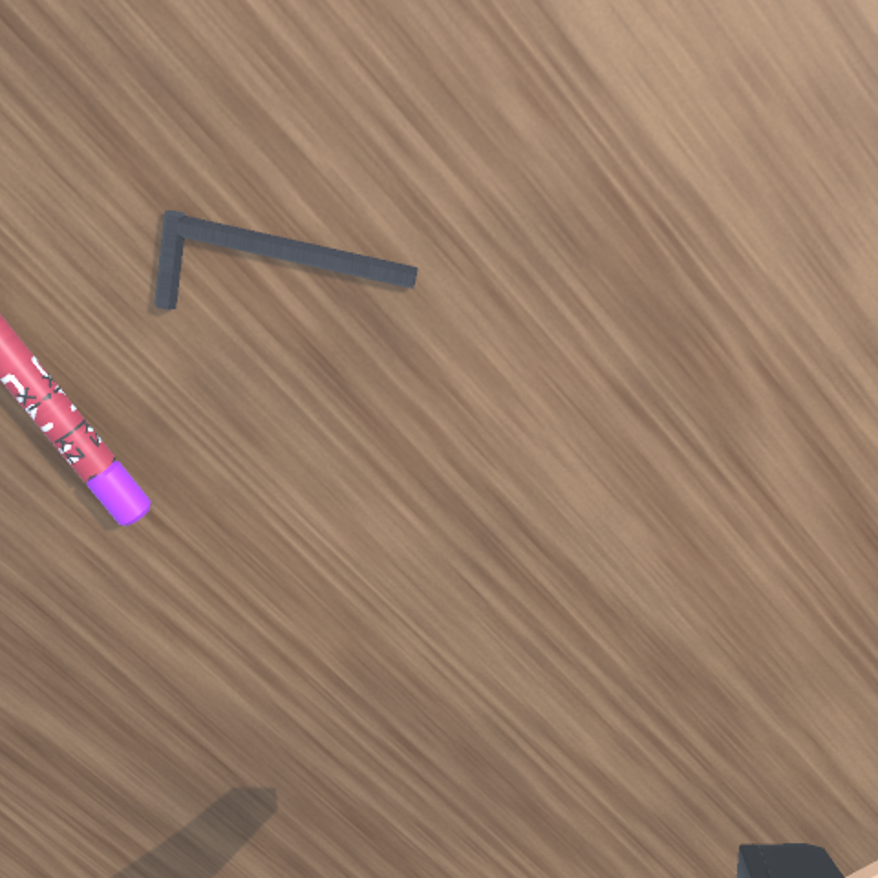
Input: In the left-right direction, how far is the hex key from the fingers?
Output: About 2.2 cm to the left.
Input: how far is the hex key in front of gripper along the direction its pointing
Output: Approximately 9.6 cm.
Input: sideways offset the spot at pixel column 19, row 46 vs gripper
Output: For the spot at pixel column 19, row 46: 6.4 cm to the left.
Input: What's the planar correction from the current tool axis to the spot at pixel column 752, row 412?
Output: Go 7.2 cm to the right and 2.2 cm up.
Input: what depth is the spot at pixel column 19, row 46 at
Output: About 18.0 cm.
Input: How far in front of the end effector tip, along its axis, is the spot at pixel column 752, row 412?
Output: The spot at pixel column 752, row 412 is 9.8 cm ahead.
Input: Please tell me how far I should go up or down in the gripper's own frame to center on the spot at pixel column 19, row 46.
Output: That's 8.9 cm up, gripper frame.
